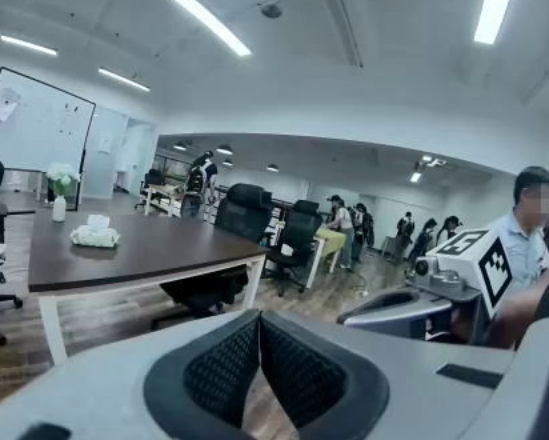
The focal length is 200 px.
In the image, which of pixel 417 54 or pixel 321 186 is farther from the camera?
pixel 321 186

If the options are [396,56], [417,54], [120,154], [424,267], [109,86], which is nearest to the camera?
[424,267]

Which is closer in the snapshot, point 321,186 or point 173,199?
point 173,199

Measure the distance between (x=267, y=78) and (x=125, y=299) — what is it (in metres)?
4.035

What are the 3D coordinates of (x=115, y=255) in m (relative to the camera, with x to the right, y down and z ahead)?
(-0.596, 0.141, 0.623)

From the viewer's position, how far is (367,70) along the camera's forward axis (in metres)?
2.548

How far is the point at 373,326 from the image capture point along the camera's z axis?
0.521ft

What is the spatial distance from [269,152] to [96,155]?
14.856 ft

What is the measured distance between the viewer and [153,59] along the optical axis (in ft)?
11.214

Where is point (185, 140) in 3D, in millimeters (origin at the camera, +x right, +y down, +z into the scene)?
(-2424, -2192, 4977)

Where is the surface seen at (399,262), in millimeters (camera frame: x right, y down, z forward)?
(3183, 1084, 4725)

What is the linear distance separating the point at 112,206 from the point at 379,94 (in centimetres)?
585.0

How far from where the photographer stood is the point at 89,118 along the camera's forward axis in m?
1.666

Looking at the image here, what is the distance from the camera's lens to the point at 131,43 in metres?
2.766

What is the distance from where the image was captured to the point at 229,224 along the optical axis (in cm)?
156.2

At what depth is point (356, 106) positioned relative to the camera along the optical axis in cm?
267.7

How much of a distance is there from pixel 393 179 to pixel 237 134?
3.741m

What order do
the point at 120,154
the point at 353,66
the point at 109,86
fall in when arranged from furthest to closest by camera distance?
the point at 120,154 > the point at 109,86 > the point at 353,66

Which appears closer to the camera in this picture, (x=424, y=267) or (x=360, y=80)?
(x=424, y=267)

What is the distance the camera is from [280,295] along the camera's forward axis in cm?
230.1

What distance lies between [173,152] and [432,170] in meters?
6.801

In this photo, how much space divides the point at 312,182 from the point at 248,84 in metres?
2.569

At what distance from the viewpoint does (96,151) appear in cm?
386.2
